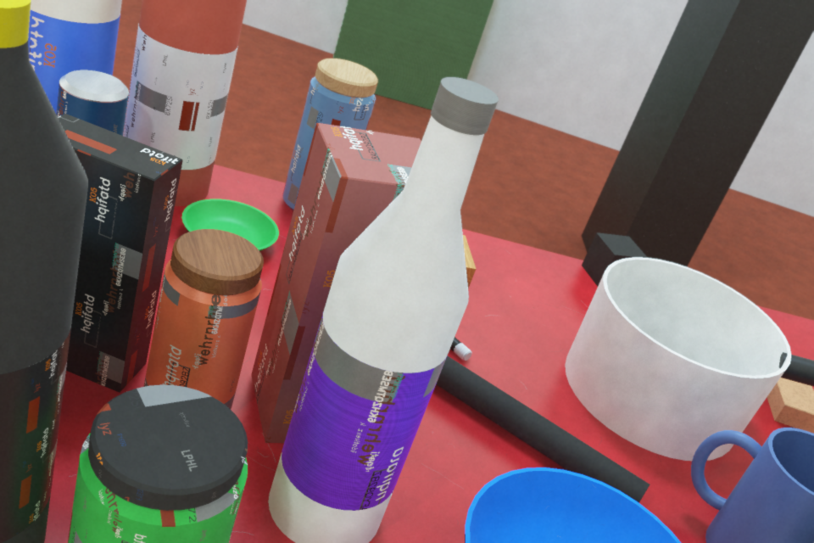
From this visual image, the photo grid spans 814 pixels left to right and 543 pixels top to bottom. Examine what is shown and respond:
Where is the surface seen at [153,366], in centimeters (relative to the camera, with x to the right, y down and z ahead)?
(-16.9, 6.3, 59.8)

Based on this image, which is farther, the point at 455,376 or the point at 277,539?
the point at 455,376

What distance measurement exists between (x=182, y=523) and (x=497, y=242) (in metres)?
0.606

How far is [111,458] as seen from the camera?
0.439 metres

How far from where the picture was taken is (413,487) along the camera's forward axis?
0.634 m

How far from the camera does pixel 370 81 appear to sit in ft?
2.791

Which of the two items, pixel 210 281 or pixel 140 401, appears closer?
pixel 140 401

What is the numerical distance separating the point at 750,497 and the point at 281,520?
330 mm

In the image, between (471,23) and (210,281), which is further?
(471,23)

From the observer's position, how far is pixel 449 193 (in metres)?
0.458

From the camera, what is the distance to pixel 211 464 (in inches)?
17.91

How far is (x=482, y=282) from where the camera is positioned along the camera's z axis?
0.905m

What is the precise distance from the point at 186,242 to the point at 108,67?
316 millimetres

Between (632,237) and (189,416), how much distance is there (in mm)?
2398

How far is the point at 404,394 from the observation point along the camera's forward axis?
19.69 inches

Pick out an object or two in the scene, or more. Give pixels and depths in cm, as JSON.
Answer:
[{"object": "pot", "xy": [664, 381], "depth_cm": 71.8}, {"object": "bowl", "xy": [232, 221], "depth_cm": 85.6}]

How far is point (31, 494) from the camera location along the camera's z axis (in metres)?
0.458

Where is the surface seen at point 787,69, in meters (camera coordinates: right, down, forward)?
(1.042, -0.554, 2.456)
